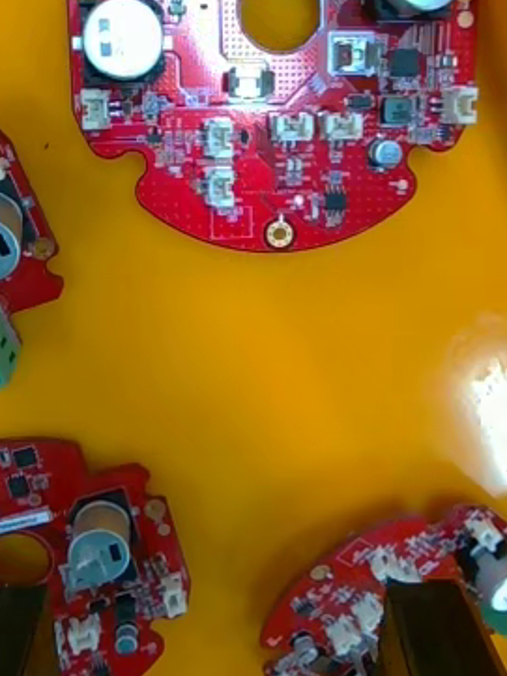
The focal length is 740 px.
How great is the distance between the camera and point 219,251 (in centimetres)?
18.6

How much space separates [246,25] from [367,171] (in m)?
0.04

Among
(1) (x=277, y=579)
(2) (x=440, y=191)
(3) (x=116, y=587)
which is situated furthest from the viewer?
(1) (x=277, y=579)

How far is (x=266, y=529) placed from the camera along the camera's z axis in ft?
0.76

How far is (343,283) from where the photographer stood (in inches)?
7.71

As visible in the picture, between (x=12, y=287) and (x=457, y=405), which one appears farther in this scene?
(x=457, y=405)

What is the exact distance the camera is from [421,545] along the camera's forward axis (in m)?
0.23

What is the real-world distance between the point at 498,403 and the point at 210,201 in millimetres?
114

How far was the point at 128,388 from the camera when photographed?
201 millimetres

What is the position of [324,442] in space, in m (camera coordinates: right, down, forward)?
(0.021, 0.030, 0.220)

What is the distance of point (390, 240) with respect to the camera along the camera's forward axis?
7.57 inches

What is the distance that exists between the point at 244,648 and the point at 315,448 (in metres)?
0.08

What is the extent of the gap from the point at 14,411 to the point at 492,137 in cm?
14.4

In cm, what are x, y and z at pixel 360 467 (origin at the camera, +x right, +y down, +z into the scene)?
(3.2, 3.8, 22.7)

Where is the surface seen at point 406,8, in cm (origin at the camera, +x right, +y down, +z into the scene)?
(3.2, -6.8, 14.8)

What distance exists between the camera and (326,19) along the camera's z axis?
0.16 meters

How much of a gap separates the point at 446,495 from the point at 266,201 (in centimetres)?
12.1

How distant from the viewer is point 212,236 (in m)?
0.17

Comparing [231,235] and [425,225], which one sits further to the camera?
[425,225]

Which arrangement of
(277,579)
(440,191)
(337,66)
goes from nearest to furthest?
(337,66)
(440,191)
(277,579)

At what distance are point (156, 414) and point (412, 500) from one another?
0.286ft

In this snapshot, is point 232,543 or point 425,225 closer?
point 425,225

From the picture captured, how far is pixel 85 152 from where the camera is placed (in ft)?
0.55
